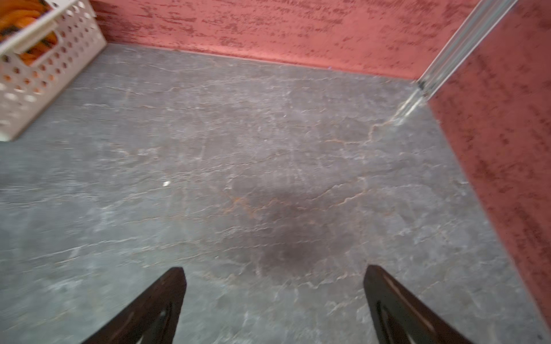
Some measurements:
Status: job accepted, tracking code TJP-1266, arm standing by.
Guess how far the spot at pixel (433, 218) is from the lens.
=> ~268 millimeters
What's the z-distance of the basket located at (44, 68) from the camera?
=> ~276 millimeters
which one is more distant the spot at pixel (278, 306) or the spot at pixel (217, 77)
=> the spot at pixel (217, 77)
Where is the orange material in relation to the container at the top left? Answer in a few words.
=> Inside the container
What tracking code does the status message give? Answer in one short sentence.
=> The tracking code is TJP-1266.
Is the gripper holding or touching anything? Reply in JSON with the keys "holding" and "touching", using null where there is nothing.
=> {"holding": null, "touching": null}
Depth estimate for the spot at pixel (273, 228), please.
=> ~240 millimeters
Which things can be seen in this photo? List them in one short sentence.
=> The photo shows a grey marbled surface, reddish walls, a metallic strip in the corner, part of a white basket with orange material in it, and two dark gripper fingers.
